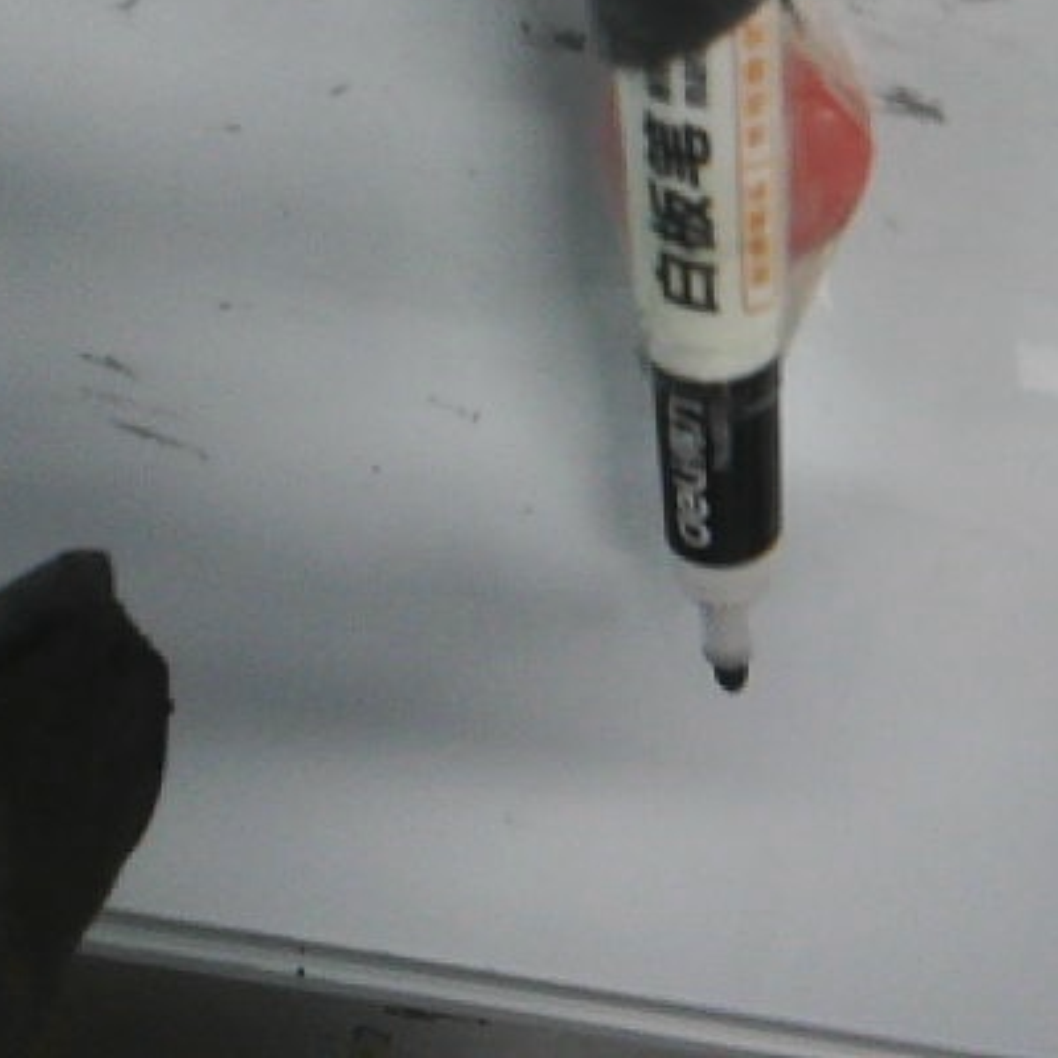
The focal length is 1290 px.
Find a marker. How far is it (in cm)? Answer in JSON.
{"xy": [704, 144], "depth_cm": 11.8}
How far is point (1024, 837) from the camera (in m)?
0.257
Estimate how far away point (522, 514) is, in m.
0.193
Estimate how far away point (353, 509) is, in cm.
19.4
